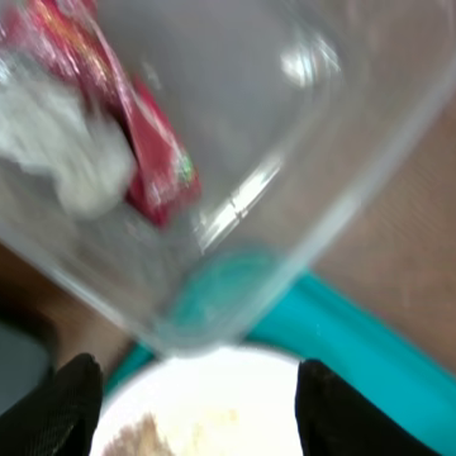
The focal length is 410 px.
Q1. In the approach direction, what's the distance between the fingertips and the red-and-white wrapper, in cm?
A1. 13.7 cm from the fingertips.

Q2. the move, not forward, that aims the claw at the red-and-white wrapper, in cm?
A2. Adjust 6.0 cm left and 6.1 cm up.

